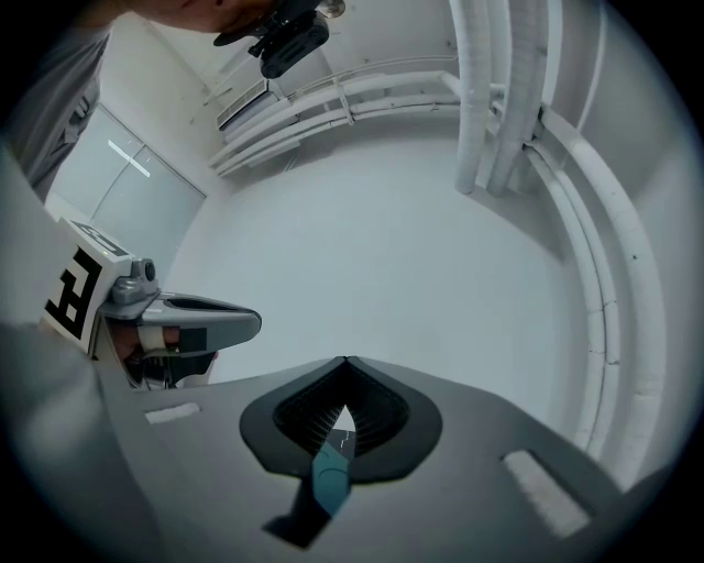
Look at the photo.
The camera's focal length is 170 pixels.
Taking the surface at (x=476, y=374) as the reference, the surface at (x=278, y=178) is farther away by 105 centimetres.
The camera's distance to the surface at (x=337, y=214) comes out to 103 centimetres.
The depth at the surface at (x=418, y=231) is 81 centimetres.
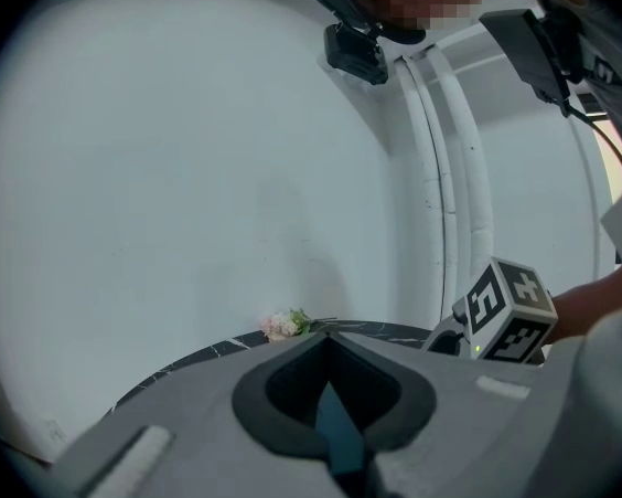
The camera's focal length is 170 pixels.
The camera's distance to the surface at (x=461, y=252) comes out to 50 centimetres.
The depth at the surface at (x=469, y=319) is 12 centimetres.
